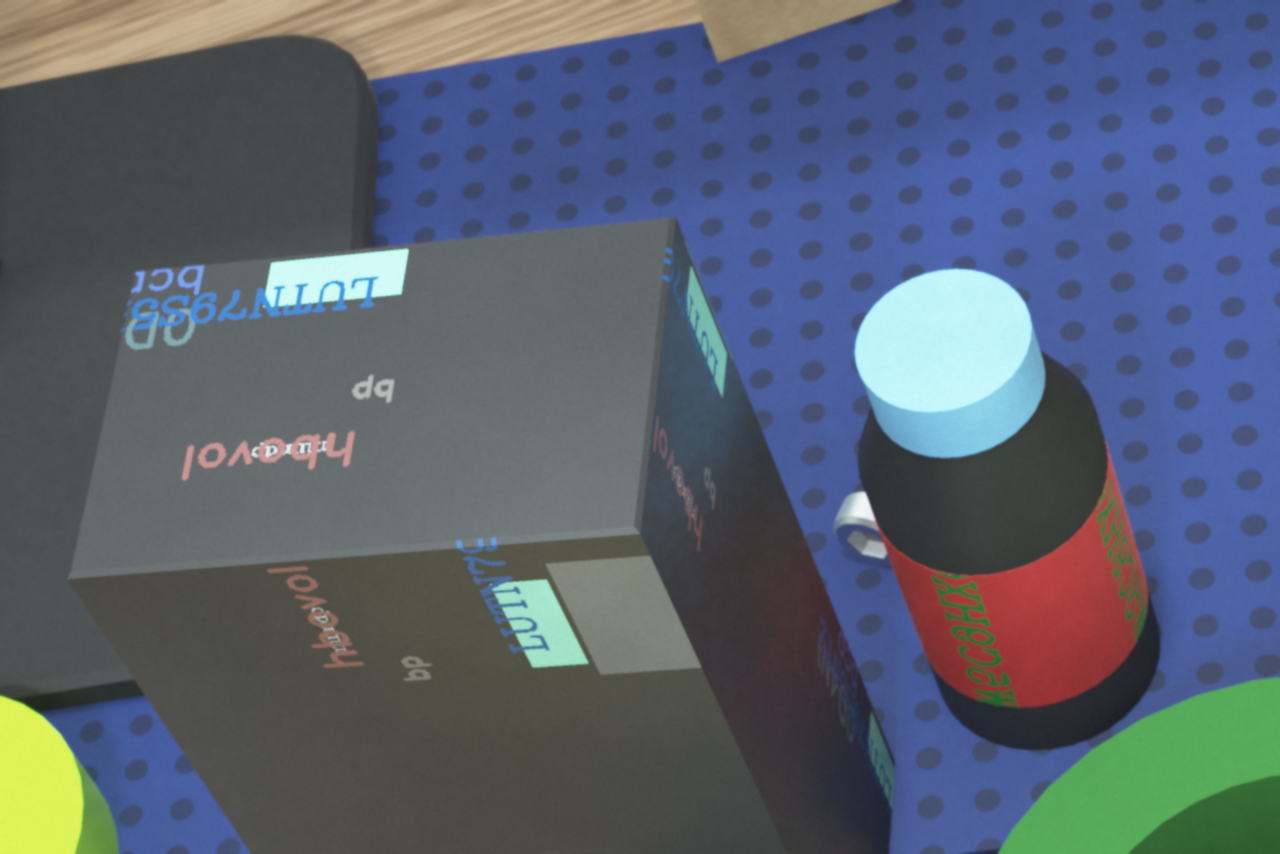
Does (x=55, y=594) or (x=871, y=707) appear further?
(x=55, y=594)

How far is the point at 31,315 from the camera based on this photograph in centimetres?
83.5

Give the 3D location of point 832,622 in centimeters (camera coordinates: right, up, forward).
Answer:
(3.4, -3.4, 68.0)

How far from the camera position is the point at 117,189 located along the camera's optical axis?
0.851 metres

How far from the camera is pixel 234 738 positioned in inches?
24.43

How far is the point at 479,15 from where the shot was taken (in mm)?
872

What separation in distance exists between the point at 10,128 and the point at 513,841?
0.969 feet

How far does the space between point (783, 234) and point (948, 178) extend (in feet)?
0.118

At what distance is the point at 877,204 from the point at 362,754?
0.228 metres

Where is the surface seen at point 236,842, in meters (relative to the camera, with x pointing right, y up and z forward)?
(-0.078, -0.080, 0.750)

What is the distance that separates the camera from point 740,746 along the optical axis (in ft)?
2.000

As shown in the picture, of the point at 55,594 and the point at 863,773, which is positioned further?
the point at 55,594

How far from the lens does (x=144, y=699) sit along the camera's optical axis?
77.7 centimetres

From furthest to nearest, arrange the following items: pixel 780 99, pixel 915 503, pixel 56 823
pixel 780 99, pixel 56 823, pixel 915 503

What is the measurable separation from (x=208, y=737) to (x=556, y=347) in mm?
90

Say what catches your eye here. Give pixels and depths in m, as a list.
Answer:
- box (472,558): 0.573 m

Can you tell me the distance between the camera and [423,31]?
87.4 cm

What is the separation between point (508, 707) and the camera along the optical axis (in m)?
0.605
